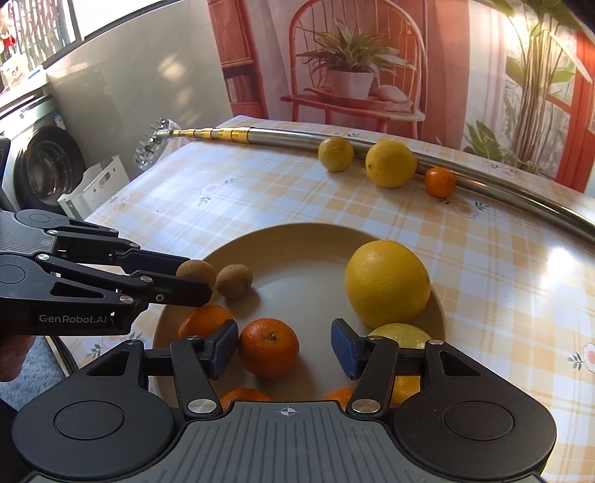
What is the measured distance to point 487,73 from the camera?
0.401 m

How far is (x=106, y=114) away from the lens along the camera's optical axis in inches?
40.86

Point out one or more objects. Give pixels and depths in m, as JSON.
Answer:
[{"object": "mandarin", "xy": [268, 347], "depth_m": 0.138}, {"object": "beige plate", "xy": [298, 232], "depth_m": 0.237}, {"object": "smaller lemon", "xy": [400, 333], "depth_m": 0.139}, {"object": "big lemon", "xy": [387, 284], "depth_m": 0.153}, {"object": "long metal pole", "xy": [283, 138], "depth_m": 0.403}, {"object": "white crate", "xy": [97, 182], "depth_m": 0.940}]

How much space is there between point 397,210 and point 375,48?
56.5 centimetres

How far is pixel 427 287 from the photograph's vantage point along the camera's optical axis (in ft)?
0.503

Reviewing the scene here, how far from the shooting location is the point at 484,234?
0.768 ft

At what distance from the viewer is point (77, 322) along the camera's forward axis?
0.096 m

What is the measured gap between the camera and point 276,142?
16.32 inches

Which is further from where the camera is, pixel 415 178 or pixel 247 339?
pixel 415 178

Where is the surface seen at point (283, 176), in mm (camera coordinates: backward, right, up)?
(-356, -3, 110)

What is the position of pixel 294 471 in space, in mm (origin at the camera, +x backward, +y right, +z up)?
(-38, 2, -37)

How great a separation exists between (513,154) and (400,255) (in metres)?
0.648

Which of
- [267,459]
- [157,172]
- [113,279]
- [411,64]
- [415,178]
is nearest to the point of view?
[267,459]

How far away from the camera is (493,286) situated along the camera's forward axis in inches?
7.57

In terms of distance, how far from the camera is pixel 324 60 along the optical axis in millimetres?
641

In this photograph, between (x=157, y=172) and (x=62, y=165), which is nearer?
(x=157, y=172)

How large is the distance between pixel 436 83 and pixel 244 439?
76.9 centimetres

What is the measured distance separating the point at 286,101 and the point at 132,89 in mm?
806
